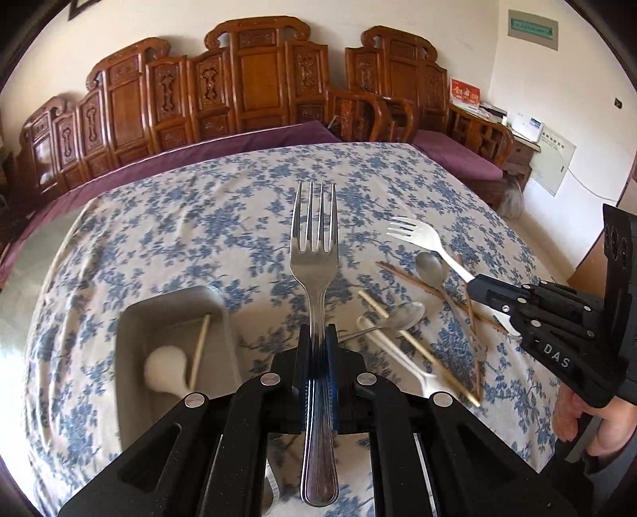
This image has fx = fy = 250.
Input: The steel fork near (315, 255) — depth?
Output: 13.7 cm
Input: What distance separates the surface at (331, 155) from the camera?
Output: 55.5 cm
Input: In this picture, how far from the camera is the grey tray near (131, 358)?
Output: 18.4 cm
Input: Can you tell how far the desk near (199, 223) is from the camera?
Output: 36.7 cm
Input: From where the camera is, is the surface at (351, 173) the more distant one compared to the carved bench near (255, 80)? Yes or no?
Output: no
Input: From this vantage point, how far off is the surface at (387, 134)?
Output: 84.2 cm
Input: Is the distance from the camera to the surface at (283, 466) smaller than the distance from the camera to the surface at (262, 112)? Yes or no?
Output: yes
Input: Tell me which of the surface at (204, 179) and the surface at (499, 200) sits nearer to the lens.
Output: the surface at (204, 179)
